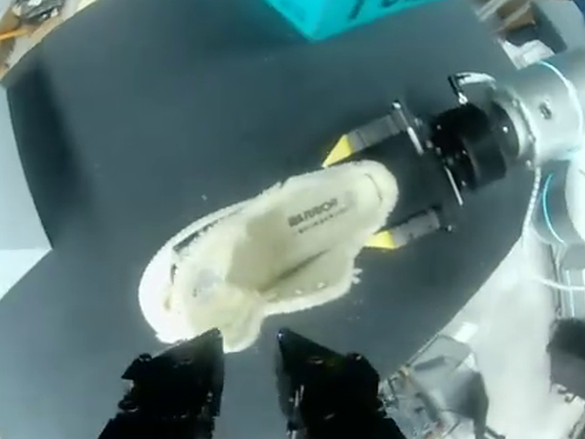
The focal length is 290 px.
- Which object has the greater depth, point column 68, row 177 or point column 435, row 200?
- Between point column 435, row 200 and point column 68, row 177, the one that lies farther from the camera is point column 435, row 200.
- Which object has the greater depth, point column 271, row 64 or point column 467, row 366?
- Between point column 467, row 366 and point column 271, row 64, the one that lies farther from the camera is point column 467, row 366.
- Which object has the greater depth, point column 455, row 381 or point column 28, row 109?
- Between point column 28, row 109 and point column 455, row 381, the one that lies farther from the camera is point column 455, row 381.
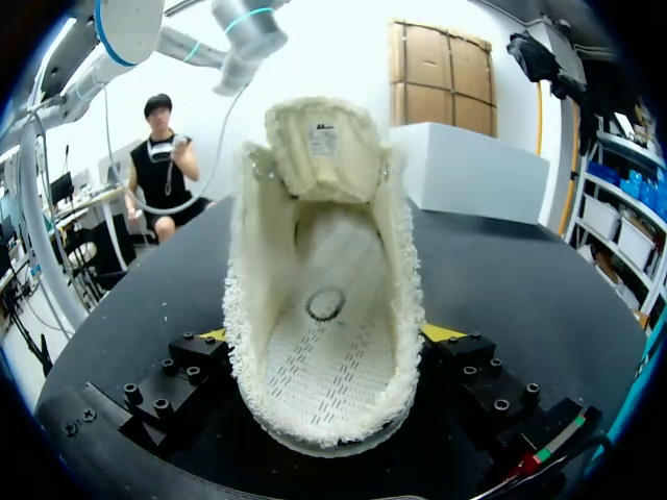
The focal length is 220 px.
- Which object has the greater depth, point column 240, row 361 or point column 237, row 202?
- Between point column 237, row 202 and point column 240, row 361, the one that lies farther from the camera is point column 237, row 202.
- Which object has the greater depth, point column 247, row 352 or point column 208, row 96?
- Between point column 208, row 96 and point column 247, row 352, the one that lies farther from the camera is point column 208, row 96.
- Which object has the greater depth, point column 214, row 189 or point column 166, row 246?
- Between point column 166, row 246 and point column 214, row 189, the one that lies farther from the camera is point column 214, row 189.
